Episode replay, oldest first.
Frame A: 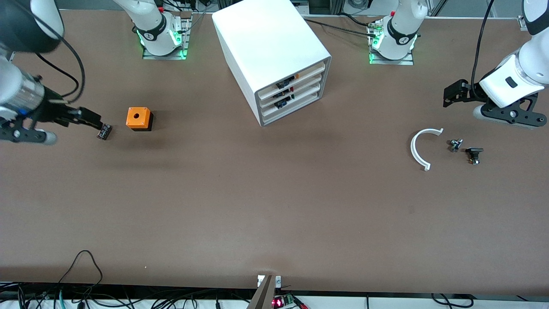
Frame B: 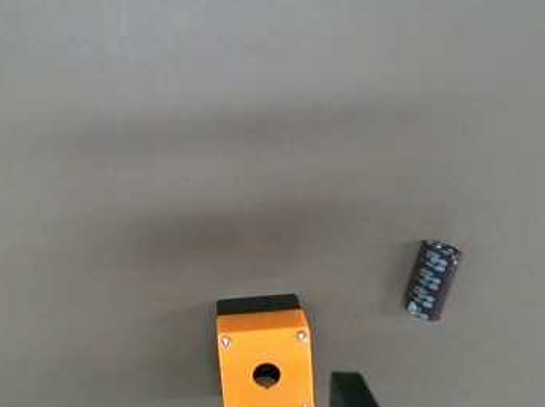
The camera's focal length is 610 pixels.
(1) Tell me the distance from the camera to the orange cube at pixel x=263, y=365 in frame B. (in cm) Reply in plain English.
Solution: It's 50.9 cm away.
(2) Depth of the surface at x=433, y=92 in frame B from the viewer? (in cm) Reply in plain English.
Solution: About 50.5 cm from the camera.
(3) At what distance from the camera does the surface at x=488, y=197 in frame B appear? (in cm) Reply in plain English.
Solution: The camera is 53.6 cm from the surface at x=488, y=197 in frame B.
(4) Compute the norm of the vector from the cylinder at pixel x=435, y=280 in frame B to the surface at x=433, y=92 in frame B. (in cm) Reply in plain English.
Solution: ~15.3 cm
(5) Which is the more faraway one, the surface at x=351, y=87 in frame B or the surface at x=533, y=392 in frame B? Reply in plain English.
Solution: It would be the surface at x=533, y=392 in frame B.
